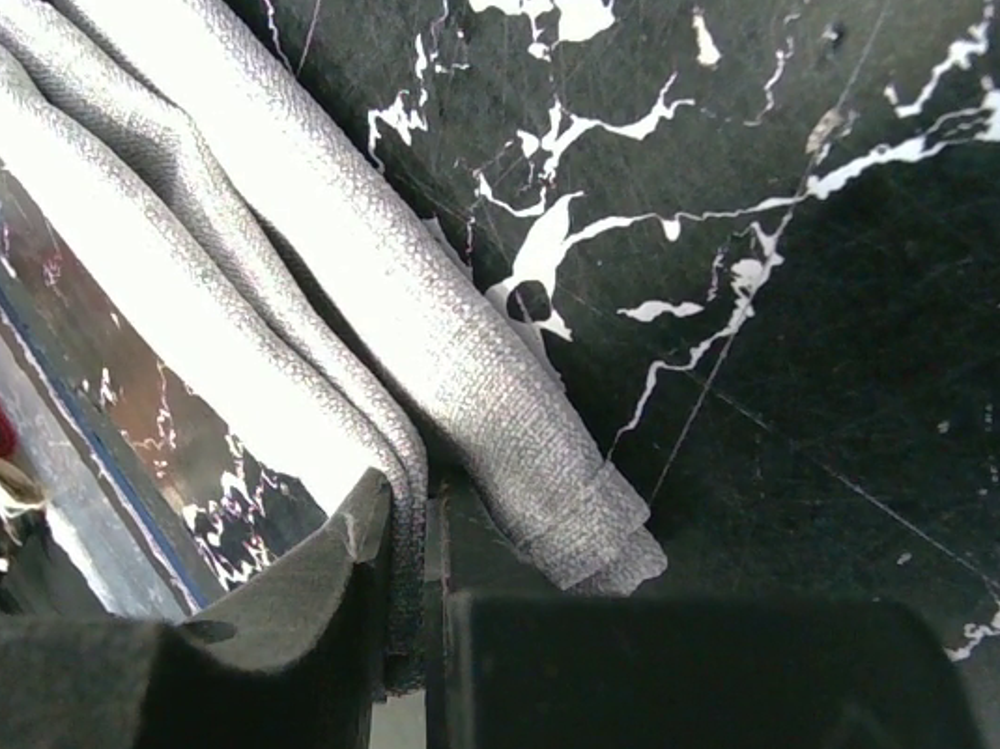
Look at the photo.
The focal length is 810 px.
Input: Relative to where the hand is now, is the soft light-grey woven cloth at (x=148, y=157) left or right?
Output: Left.
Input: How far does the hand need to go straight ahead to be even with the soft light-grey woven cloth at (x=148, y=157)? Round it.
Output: ~0.04 metres.
